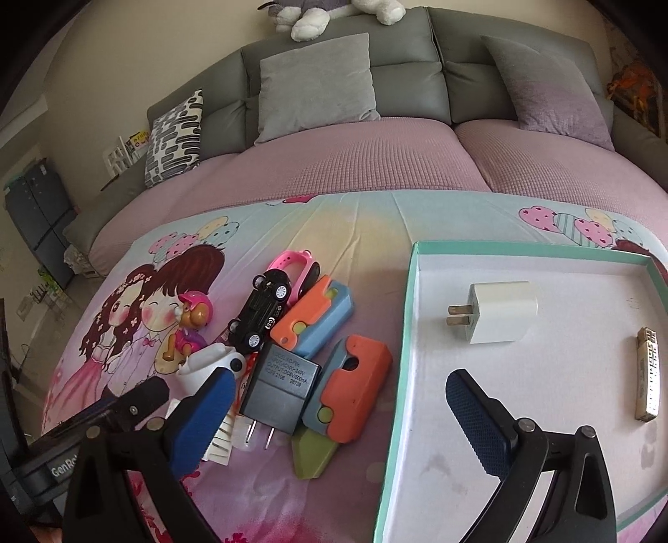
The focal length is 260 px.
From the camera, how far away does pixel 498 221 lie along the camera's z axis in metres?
0.233

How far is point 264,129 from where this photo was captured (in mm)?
667

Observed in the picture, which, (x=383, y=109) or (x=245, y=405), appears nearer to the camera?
(x=245, y=405)

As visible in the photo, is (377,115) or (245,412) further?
(377,115)

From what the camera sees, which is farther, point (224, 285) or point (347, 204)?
point (347, 204)

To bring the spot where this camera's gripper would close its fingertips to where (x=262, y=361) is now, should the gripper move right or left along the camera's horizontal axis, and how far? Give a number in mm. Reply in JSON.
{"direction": "left", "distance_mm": 47}

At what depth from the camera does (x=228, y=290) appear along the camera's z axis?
10.07 inches

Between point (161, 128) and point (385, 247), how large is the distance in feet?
3.964

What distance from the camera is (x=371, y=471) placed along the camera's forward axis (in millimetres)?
128

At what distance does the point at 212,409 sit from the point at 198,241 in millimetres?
336

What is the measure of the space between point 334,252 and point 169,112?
121.5 cm

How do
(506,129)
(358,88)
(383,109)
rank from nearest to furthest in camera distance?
(506,129) → (358,88) → (383,109)

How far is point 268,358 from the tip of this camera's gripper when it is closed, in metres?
0.049

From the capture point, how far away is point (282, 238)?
29.1 cm

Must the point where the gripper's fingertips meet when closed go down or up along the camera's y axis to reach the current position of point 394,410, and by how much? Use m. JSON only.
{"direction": "down", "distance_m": 0.023}

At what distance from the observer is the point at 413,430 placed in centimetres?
13.5

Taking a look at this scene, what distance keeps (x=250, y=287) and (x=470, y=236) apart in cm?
22.8

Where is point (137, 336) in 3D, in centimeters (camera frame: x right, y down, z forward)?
(-25.7, 5.3, 25.2)

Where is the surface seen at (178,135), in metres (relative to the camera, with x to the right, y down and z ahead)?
(-0.657, -0.657, 0.752)

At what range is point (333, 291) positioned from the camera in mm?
202

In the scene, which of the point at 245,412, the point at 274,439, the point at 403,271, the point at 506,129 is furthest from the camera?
the point at 506,129

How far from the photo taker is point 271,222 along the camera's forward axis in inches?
12.74

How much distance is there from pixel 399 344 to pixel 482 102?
0.853 m

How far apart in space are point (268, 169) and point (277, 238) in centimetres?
30.6

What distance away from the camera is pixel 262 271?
263 mm

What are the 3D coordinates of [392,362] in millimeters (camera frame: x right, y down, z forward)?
(37, 46, 171)

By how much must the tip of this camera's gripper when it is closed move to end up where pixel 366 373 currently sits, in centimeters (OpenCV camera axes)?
(1.6, 1.1, 2.3)
